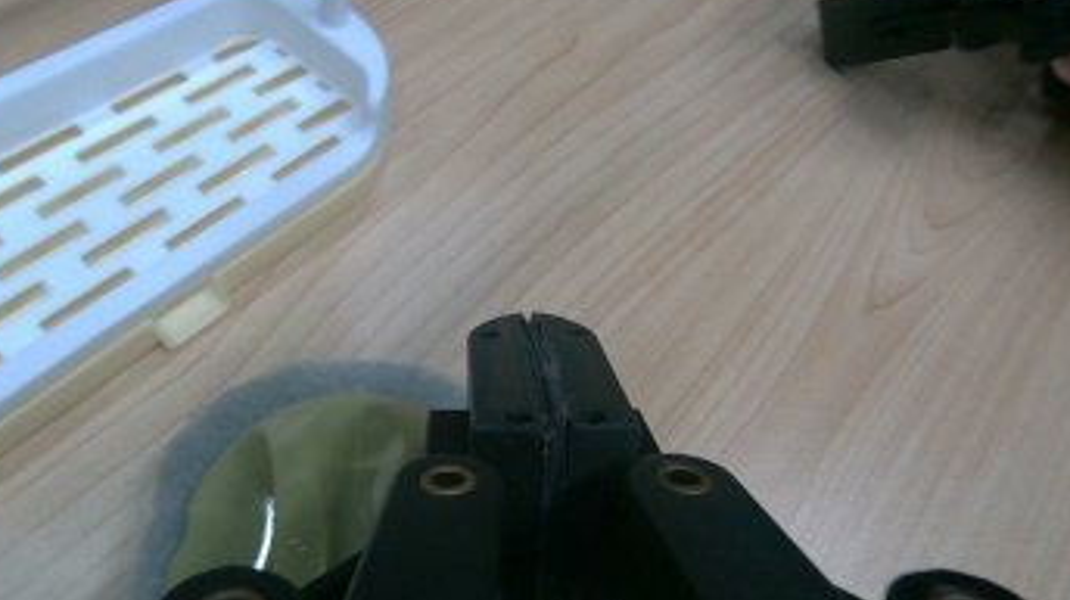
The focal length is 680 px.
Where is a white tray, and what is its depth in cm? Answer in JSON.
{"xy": [85, 212], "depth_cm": 16.1}
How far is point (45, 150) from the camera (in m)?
0.17
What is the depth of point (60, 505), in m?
0.14
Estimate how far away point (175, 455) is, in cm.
15.1
